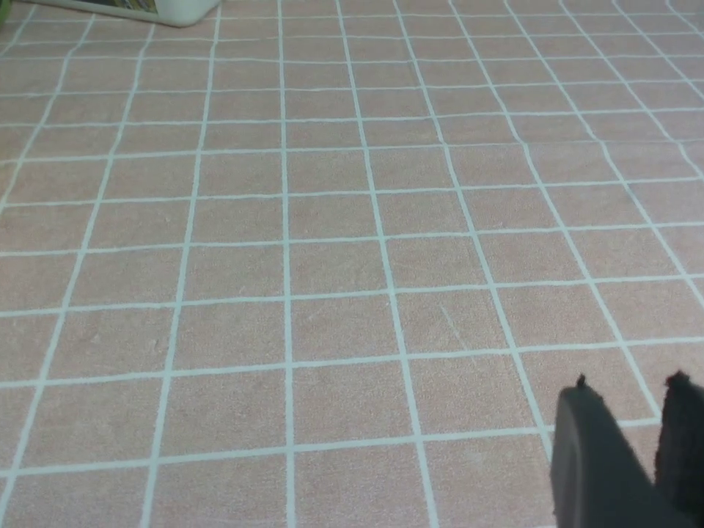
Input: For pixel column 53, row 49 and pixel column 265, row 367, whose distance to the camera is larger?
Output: Pixel column 53, row 49
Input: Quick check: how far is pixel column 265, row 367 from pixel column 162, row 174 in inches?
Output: 6.1 inches
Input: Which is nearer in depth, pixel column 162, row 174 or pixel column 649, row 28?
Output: Pixel column 162, row 174
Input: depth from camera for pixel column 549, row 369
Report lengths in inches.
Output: 11.0 inches
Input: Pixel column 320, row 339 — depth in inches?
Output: 11.4 inches
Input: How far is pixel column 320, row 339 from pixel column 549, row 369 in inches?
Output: 3.9 inches
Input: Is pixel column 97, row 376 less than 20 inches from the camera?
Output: Yes
